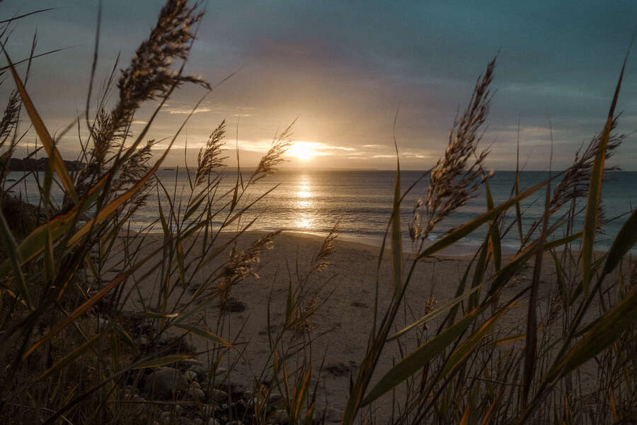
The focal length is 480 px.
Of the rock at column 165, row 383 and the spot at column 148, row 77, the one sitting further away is the rock at column 165, row 383.
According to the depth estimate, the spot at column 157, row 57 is 112 centimeters from the camera.
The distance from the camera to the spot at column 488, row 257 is 141 centimeters.
